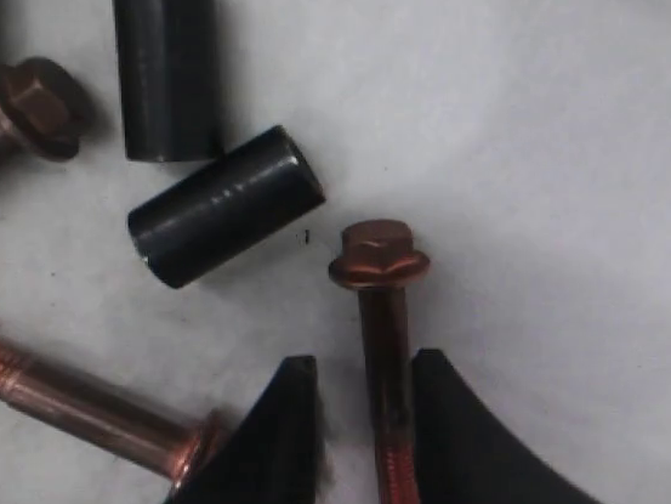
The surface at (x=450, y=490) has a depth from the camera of 3.1in.
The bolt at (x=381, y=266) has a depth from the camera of 4.3in.
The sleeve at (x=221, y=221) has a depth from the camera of 4.2in.
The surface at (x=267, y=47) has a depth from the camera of 4.6in.
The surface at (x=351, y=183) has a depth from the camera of 4.9in.
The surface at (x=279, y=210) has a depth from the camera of 4.2in.
